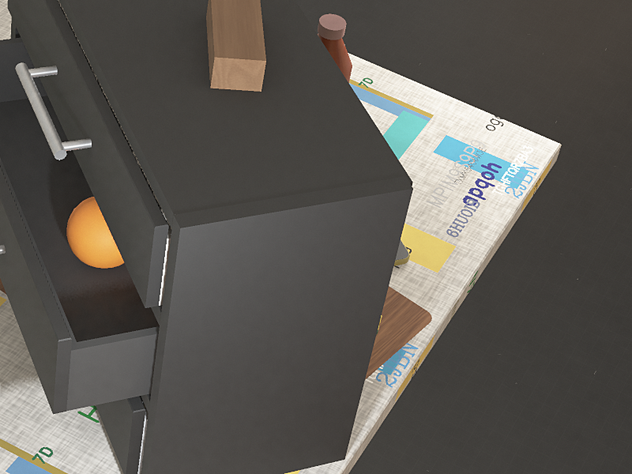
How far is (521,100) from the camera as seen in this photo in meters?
3.411

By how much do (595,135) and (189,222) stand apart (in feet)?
7.021

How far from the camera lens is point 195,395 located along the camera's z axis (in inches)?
58.35

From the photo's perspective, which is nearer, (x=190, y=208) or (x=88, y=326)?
(x=190, y=208)

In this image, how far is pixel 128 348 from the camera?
1.444 metres

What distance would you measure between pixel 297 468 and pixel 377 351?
0.613 feet

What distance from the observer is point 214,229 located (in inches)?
52.97

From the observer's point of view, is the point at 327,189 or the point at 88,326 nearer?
the point at 327,189

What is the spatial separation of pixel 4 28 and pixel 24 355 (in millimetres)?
540

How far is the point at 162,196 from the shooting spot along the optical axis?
4.462 ft

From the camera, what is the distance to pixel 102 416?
1606 mm

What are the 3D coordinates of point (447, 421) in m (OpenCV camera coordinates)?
(0.213, 0.299, 2.747)

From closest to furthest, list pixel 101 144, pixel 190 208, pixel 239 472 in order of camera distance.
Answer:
pixel 190 208 → pixel 101 144 → pixel 239 472

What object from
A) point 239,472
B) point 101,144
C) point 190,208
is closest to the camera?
point 190,208

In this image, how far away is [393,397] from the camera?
172.3 cm

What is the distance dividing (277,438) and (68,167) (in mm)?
354

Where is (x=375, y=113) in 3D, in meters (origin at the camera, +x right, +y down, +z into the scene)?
(0.072, -0.149, 2.048)

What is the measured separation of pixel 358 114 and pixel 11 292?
35.6cm

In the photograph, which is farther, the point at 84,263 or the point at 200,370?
the point at 84,263

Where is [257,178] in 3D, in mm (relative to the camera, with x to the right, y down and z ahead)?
(-48, -48, 1387)

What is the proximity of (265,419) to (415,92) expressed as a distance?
66.4cm

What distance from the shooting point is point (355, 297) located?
1476 mm

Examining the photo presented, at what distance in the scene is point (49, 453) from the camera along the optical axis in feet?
5.231
